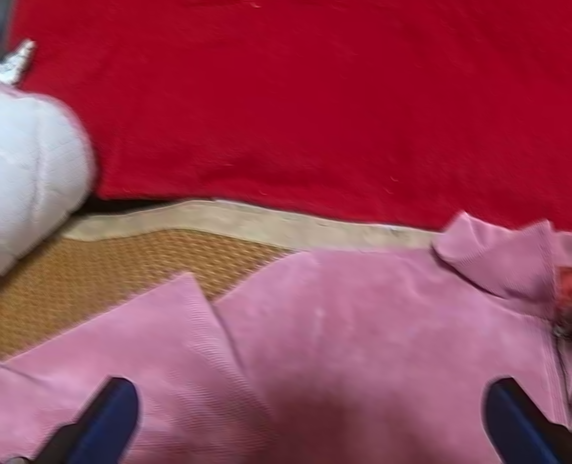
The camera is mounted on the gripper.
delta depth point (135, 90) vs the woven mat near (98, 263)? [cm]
Close to 9.0 centimeters.

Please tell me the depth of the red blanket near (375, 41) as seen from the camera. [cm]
I'd say 40.7 centimeters.

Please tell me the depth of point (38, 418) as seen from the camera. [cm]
Somewhere near 19.0 centimeters.

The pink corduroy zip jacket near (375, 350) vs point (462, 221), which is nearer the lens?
The pink corduroy zip jacket near (375, 350) is nearer the lens.

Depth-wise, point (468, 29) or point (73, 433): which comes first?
Point (73, 433) is the nearer one.

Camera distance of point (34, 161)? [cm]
Its depth is about 35.4 centimeters.

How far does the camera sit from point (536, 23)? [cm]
Depth: 36.4 centimeters.

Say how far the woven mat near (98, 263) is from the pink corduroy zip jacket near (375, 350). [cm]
Roughly 26.4 centimeters in a straight line.

